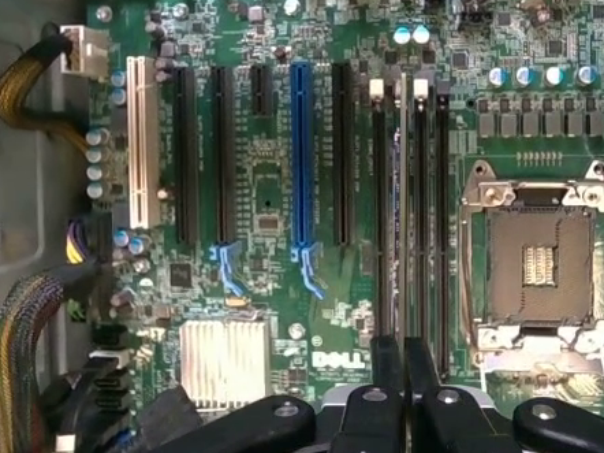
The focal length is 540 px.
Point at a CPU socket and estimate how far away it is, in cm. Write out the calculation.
Location: (539, 259)
Opposite edges: (539, 181), (539, 374)
Apparent size = 374 - 181 = 193 px
Actual size: about 9.3 cm
Depth = focal length * actual size / apparent size = 540 * 9.3 / 193 = 26.0 cm
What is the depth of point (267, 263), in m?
0.278
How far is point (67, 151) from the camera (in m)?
0.275
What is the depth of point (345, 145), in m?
0.264
